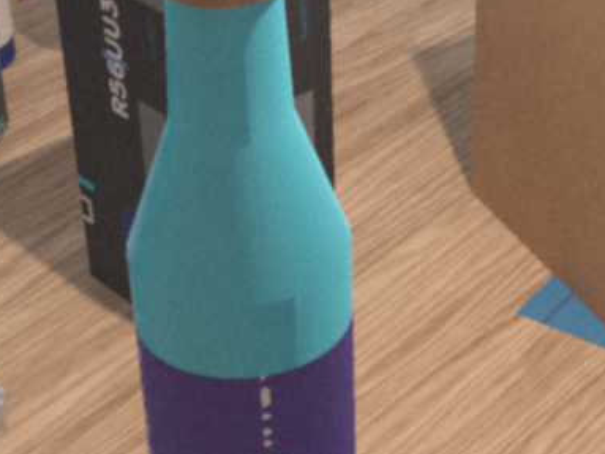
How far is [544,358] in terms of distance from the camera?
2.362ft

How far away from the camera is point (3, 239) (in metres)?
0.812

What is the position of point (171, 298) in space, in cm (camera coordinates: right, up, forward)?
(-3.3, -1.8, 41.5)

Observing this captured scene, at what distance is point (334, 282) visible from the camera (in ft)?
1.387

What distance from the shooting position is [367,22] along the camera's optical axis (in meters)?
0.996

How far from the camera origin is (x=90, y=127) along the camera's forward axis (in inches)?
28.47

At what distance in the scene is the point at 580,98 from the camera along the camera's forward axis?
0.704 m

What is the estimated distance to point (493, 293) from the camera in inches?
29.97

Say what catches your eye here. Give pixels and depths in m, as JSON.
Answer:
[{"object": "bottle", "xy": [240, 268], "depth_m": 0.408}]

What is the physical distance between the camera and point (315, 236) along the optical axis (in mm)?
415
